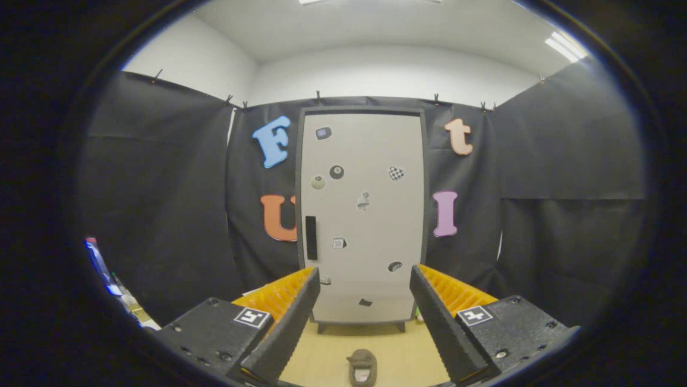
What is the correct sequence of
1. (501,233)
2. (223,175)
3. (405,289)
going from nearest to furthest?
(405,289)
(501,233)
(223,175)

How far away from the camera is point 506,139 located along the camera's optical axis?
78.1 cm

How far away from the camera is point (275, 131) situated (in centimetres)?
113.7

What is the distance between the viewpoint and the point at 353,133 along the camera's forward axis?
1.693 feet

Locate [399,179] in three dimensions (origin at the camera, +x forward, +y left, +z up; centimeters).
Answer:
(50.3, -14.7, 4.3)

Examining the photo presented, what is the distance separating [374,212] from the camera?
0.51m

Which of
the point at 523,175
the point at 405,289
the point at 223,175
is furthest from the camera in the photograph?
the point at 223,175

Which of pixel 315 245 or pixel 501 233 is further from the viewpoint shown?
pixel 501 233

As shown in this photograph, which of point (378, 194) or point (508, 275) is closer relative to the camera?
point (378, 194)

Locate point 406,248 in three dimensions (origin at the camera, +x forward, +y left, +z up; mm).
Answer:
(497, -172, -174)

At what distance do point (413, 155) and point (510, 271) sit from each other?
0.99 meters

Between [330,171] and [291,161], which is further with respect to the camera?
[291,161]

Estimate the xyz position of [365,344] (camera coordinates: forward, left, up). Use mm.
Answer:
(502, -62, -635)

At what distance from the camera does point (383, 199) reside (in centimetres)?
50.5

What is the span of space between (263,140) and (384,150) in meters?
0.92

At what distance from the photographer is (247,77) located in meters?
1.34

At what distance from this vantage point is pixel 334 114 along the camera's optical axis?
0.52 m

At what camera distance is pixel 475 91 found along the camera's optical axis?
1.07m

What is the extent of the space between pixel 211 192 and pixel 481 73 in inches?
93.07

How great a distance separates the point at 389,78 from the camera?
3.967 ft

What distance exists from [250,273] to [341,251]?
3.018 ft

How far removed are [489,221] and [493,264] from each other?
0.35 metres

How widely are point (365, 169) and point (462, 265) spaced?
102.7cm
